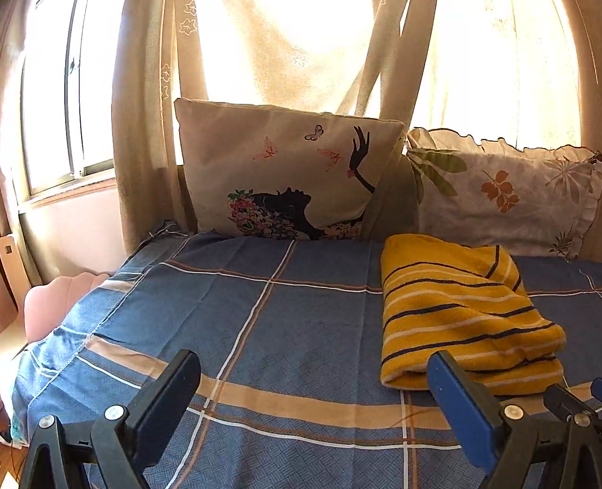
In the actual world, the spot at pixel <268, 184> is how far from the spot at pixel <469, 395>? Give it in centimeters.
Roughly 41.5 centimeters in a straight line.
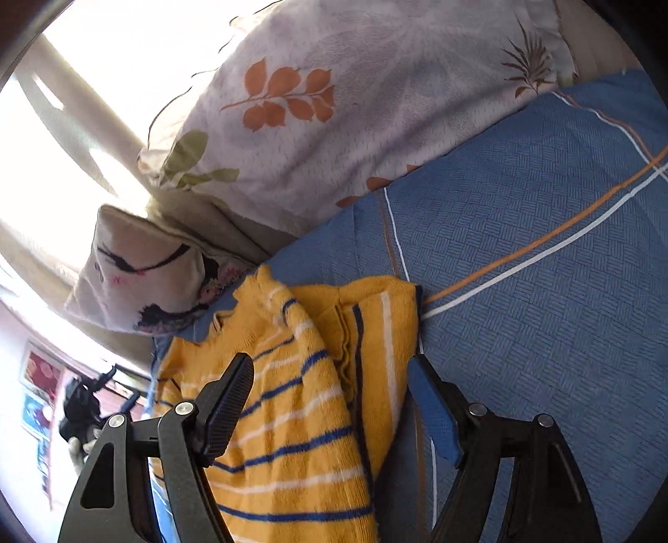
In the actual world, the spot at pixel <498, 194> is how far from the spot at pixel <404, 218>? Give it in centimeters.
Roughly 7.8 centimeters in a straight line.
